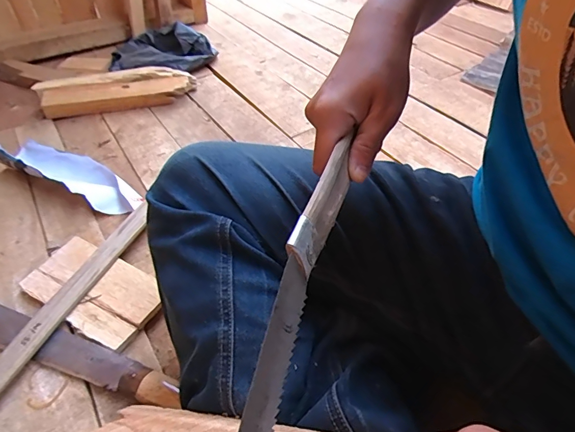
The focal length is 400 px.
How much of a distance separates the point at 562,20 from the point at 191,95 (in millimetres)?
786

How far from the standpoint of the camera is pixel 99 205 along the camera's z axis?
0.614 m

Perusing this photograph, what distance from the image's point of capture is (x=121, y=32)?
1.164 m

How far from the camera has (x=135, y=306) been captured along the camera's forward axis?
48.2 cm

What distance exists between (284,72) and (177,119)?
11.39 inches

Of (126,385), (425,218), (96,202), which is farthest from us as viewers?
(96,202)

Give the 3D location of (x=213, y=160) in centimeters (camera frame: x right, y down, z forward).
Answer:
(-6.7, -5.1, 36.7)

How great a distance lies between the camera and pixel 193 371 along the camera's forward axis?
30.8 cm

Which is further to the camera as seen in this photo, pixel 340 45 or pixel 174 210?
pixel 340 45

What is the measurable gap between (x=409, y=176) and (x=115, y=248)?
1.264ft

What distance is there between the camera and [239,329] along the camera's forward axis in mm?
300

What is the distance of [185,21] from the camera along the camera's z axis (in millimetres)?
1164

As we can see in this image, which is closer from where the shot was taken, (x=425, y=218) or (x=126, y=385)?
(x=425, y=218)

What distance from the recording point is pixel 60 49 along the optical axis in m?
1.118

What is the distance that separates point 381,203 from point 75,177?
52.3 centimetres

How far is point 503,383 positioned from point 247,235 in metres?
0.216

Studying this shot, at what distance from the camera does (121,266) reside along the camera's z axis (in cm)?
52.5

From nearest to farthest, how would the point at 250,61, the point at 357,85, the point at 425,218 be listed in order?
the point at 357,85
the point at 425,218
the point at 250,61

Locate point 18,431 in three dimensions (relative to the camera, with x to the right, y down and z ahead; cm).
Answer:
(-26.5, 21.2, 39.7)

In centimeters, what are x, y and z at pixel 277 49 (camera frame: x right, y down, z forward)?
(-2.6, -43.5, 105.3)

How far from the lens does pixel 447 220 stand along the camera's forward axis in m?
0.340

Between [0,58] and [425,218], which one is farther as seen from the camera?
[0,58]
